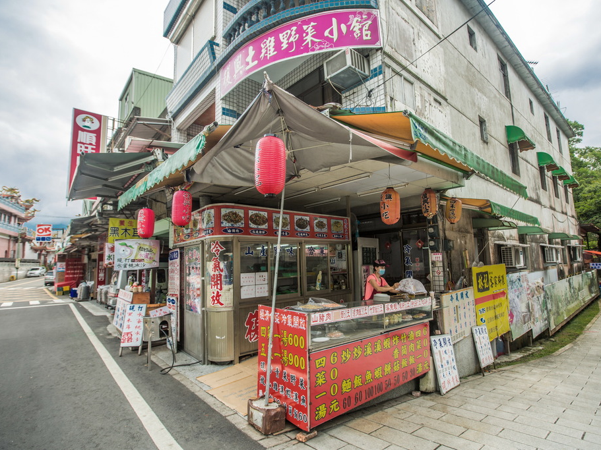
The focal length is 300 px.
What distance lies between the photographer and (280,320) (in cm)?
409

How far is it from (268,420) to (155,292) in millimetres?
7962

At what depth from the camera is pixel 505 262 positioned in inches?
467

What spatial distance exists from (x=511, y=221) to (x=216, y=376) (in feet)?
43.2

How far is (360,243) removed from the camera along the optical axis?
904 cm

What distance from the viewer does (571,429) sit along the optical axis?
12.9 ft

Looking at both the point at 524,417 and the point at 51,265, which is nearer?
the point at 524,417

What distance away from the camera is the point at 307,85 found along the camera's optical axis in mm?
8571

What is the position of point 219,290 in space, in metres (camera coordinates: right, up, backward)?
(-1.66, -1.34, -6.15)

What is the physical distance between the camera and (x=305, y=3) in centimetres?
765

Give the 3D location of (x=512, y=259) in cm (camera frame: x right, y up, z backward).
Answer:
(868, -143, -1220)

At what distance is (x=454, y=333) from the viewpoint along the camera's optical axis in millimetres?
5783

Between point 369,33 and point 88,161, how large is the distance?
289 inches

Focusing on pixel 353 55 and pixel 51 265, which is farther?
pixel 51 265

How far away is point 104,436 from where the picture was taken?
368 cm

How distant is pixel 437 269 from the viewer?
8.04 m

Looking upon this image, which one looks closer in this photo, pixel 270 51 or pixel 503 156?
pixel 270 51

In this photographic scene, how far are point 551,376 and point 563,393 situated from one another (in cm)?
108

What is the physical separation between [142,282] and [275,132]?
28.4 ft

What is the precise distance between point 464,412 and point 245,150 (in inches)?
204

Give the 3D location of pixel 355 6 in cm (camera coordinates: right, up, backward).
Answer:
(119, 476, -655)

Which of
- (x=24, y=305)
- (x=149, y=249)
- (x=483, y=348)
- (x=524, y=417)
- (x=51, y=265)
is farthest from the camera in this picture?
(x=51, y=265)

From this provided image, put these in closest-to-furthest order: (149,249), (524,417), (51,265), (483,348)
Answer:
(524,417), (483,348), (149,249), (51,265)
